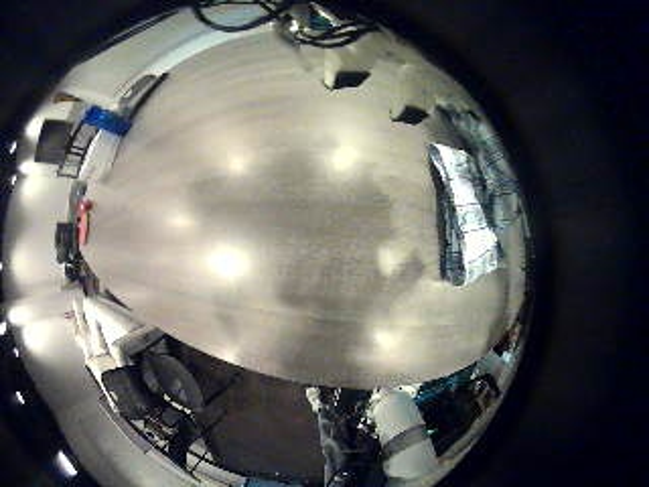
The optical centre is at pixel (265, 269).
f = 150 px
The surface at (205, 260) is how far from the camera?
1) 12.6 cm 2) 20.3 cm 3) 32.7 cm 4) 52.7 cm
2) 20.3 cm
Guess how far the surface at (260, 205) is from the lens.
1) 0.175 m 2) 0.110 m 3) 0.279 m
1) 0.175 m
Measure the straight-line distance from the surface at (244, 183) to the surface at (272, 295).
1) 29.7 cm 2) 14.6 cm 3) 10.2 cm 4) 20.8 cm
2) 14.6 cm
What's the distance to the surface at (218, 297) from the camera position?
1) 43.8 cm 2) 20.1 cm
2) 20.1 cm
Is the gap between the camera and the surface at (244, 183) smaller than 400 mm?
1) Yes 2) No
1) Yes
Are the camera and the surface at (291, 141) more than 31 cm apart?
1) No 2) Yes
1) No
